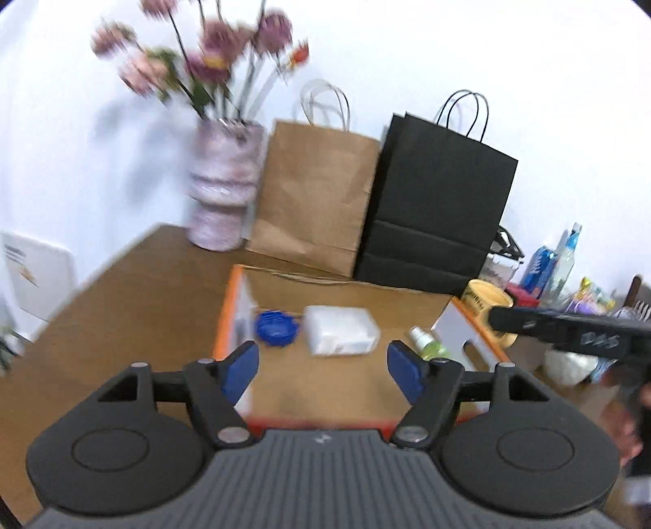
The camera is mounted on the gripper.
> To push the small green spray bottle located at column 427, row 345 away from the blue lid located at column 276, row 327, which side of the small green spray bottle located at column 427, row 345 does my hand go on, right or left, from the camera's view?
left
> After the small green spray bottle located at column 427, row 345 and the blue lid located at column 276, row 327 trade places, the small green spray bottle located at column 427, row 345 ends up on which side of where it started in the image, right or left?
left
